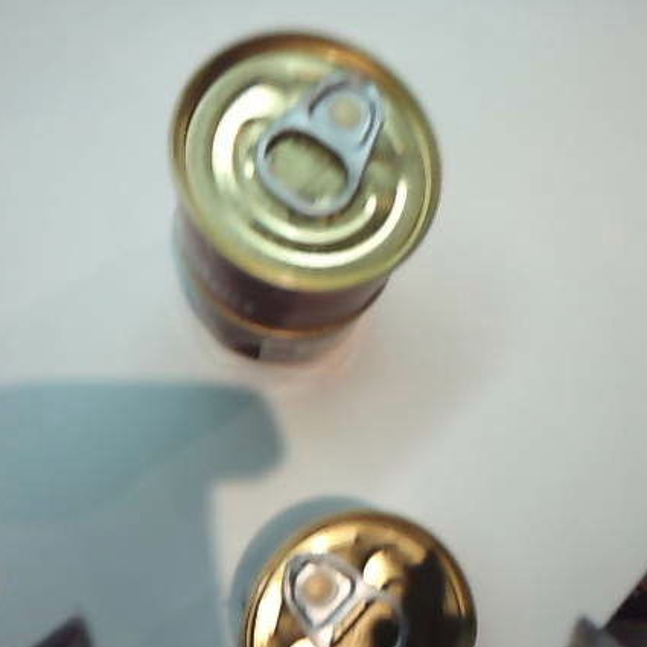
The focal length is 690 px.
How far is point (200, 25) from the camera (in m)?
0.211
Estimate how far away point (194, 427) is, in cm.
18.8
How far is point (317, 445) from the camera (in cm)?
19.5
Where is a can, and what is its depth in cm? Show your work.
Pixel: (303, 148)
Edges: (178, 206), (439, 184)
Size in the image = √((439 - 178)² + (206 - 184)²) = 262 px
Actual size ≈ 5.1 cm
Distance = focal length · actual size / size in the image = 690 · 5.1 / 262 = 13.4 cm
